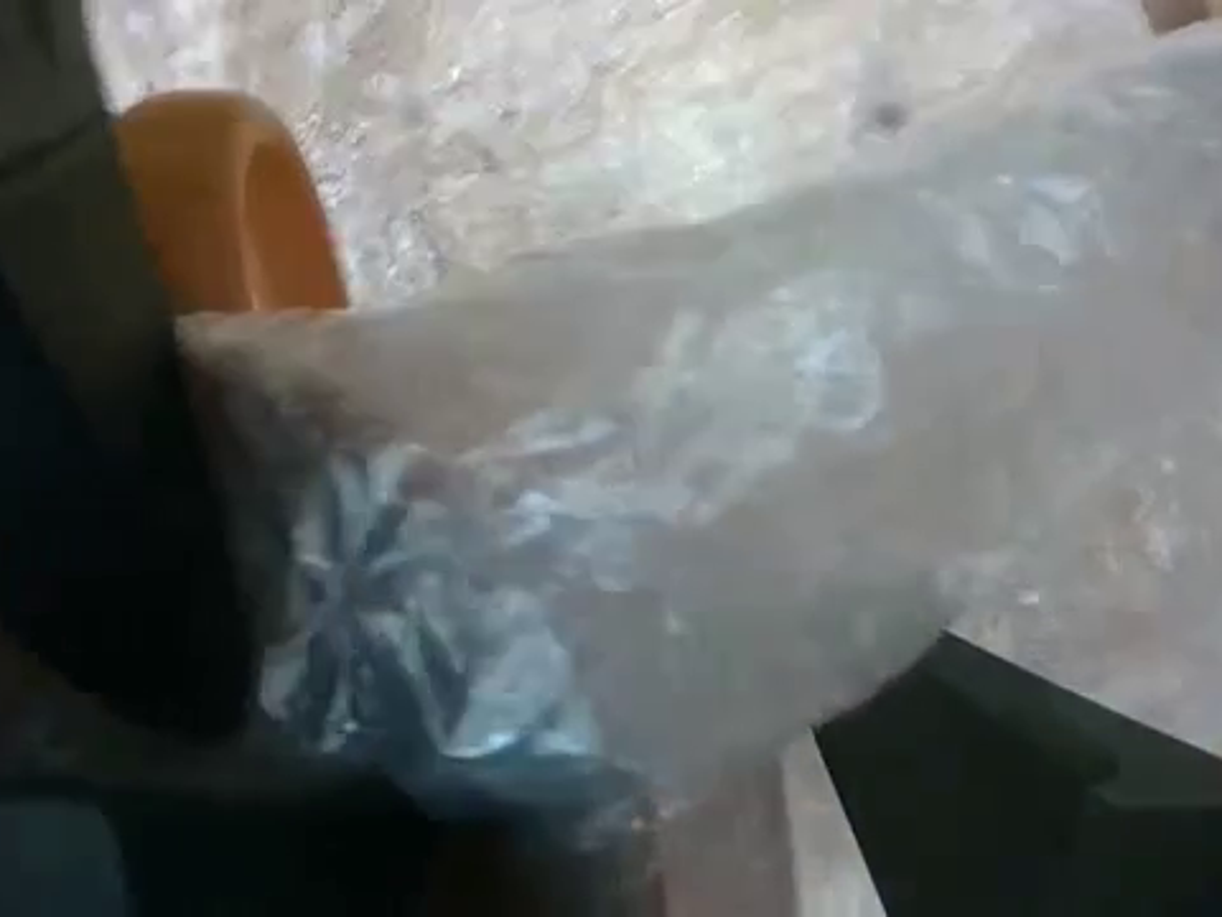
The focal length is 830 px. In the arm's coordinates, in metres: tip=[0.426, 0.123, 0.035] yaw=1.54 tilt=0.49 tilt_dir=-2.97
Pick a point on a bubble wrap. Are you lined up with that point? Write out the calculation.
Bubble wrap: at (512, 126)
Where the gripper would land: (633, 591)
Offset right in the picture: about -0.022 m
Offset up in the picture: about 0.087 m
Picture right, in the arm's axes = (cos(yaw), sin(yaw)) = (cos(1.54), sin(1.54)) = (0.031, 1.000)
Picture up, in the arm's axes = (-sin(yaw), cos(yaw)) = (-1.000, 0.031)
Move = offset right * picture right + offset up * picture up = -0.022 * (0.031, 1.000) + 0.087 * (-1.000, 0.031) = (-0.088, -0.019) m
Target = tip + move = (0.426, 0.123) + (-0.088, -0.019) = (0.338, 0.104) m
Distance to move = sqrt((-0.088)^2 + (-0.019)^2) = 0.090 m
Lined up (within 0.02 m)? 0.090 >= 0.02, so no
